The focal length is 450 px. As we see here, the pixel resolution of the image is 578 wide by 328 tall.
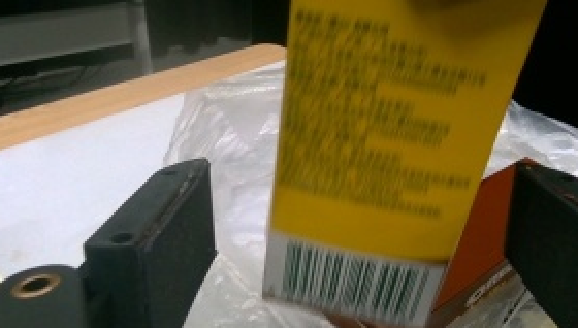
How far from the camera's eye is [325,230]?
79 millimetres

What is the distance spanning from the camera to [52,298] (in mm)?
77

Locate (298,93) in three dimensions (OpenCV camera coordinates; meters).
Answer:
(0.002, -0.011, 0.069)

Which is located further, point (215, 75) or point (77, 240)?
point (215, 75)

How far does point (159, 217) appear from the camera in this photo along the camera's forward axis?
9.5 centimetres

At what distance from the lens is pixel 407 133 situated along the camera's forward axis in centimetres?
6.7

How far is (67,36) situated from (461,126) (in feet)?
5.746

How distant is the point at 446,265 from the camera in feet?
0.257

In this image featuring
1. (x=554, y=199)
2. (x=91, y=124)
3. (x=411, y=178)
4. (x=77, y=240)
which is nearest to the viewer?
(x=411, y=178)

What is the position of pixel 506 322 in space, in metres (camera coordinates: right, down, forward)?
(0.110, 0.080, 0.218)

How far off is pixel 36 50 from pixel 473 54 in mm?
1737

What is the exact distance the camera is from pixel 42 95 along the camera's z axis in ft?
5.880

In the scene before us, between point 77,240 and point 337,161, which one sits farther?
point 77,240

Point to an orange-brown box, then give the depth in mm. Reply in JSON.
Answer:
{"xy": [490, 267], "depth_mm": 212}

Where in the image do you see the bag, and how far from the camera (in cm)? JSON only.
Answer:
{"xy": [230, 135], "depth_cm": 27.8}

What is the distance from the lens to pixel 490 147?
66 mm

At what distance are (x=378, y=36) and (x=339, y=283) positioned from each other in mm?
46

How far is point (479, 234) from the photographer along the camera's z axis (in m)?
0.230

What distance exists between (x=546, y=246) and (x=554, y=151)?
26.3 cm
